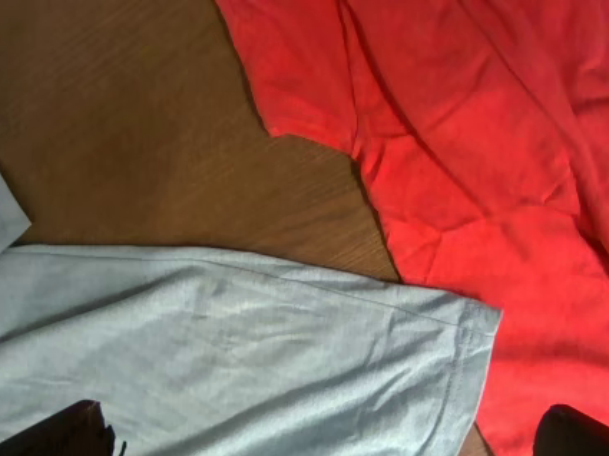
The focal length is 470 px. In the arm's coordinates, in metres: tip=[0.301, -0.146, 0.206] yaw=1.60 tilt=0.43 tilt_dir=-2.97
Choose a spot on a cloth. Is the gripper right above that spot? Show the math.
Cloth: pixel (559, 128)
Going straight down, the gripper lands at: (344, 308)
Gap right in the picture ≈ 0.132 m
Gap up in the picture ≈ 0.114 m
Picture right, in the arm's axes = (cos(yaw), sin(yaw)) = (cos(1.60), sin(1.60)) = (-0.029, 1.000)
Picture up, in the arm's axes = (-sin(yaw), cos(yaw)) = (-1.000, -0.029)
Move = gap right × picture right + gap up × picture up = 0.132 × (-0.029, 1.000) + 0.114 × (-1.000, -0.029) = (-0.118, 0.129) m
Goal = tip + move = (0.301, -0.146) + (-0.118, 0.129) = (0.183, -0.017) m
Distance to move = √((-0.118)² + 0.129²) = 0.175 m
Lined up (within 0.02 m)? 0.175 ≥ 0.02, so no
